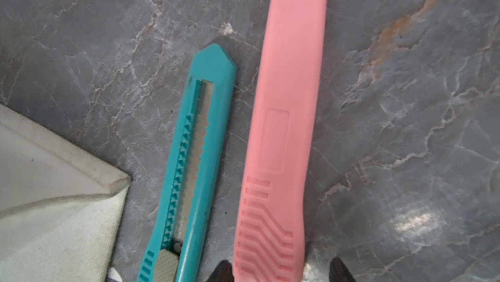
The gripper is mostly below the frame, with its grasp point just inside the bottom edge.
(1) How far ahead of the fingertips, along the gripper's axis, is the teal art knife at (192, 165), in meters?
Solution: 0.037 m
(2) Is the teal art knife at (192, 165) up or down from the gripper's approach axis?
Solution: up
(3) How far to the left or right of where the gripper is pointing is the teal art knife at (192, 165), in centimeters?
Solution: left: 4.6 cm
